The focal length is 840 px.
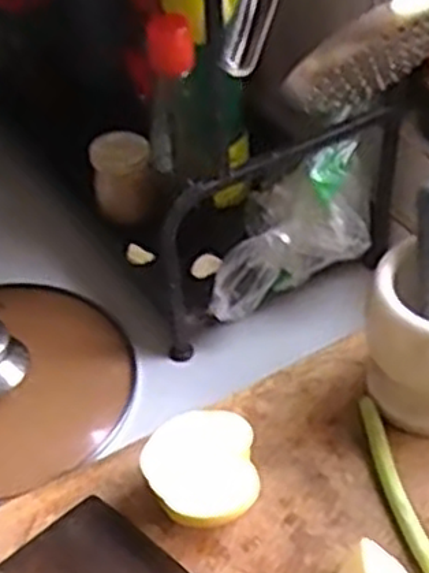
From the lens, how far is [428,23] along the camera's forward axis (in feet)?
1.940

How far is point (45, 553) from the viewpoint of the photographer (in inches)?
22.28

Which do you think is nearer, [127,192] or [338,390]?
[338,390]

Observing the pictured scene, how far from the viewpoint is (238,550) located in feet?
1.866

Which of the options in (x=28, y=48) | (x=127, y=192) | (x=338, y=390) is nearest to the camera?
(x=338, y=390)

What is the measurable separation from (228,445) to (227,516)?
50 mm

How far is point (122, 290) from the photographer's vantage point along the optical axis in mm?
920

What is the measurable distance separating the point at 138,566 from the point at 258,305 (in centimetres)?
26.8

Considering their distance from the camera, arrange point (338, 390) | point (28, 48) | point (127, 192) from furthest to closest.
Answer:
point (28, 48), point (127, 192), point (338, 390)

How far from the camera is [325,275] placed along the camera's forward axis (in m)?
0.776

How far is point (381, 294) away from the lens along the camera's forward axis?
23.20 inches

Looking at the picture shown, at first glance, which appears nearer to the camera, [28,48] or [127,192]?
[127,192]

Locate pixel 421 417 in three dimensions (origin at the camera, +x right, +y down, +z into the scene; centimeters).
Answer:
(15.7, 10.0, 63.2)

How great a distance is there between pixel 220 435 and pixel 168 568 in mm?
99

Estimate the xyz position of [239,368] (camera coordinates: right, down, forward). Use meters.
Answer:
(0.023, 0.074, 0.750)

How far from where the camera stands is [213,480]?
0.560m

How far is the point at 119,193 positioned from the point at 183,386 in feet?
0.637

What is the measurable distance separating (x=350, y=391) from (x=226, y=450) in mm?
143

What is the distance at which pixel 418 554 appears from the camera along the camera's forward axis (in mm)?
556

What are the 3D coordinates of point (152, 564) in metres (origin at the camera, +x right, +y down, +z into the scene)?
(-0.043, 0.192, 0.559)

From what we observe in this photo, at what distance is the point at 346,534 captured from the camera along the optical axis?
1.885ft

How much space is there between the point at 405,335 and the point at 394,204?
21.6cm
